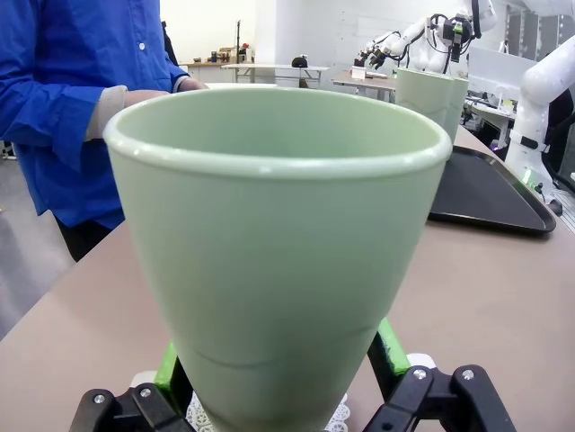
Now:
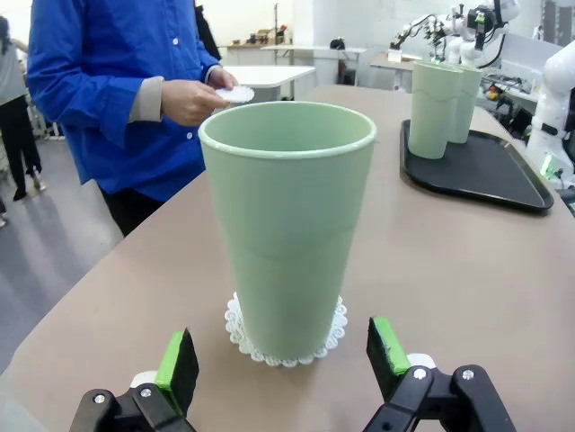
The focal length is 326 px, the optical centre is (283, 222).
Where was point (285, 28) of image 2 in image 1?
[247, 46]
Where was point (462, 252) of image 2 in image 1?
[474, 295]
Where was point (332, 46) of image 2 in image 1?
[294, 64]
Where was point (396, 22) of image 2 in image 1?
[359, 39]
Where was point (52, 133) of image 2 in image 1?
[10, 153]
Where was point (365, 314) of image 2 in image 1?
hidden
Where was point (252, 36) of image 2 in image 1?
[214, 54]
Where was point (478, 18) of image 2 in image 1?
[456, 27]
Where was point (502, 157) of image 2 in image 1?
[491, 174]
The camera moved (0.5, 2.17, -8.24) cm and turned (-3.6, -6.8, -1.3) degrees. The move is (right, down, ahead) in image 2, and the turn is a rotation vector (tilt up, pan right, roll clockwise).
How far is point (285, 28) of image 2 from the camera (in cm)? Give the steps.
In image 1: (247, 46)
Lens distortion: too large to triangulate
Depth by eye ~ 404.4 cm
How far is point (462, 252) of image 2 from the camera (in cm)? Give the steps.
In image 1: (474, 295)
Lens distortion: too large to triangulate
Depth by eye ~ 31.5 cm
